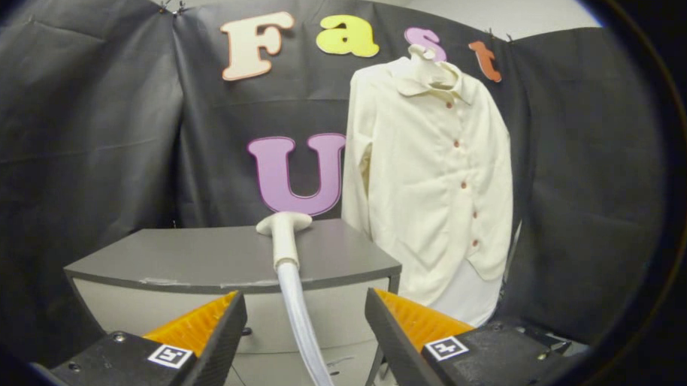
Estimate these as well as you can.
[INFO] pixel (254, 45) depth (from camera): 681 mm
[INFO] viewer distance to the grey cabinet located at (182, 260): 346 mm
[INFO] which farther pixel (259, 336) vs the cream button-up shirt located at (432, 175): the cream button-up shirt located at (432, 175)
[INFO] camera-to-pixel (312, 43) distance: 737 mm
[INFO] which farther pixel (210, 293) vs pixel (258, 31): pixel (258, 31)
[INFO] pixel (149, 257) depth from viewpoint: 341 mm
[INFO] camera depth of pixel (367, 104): 503 mm
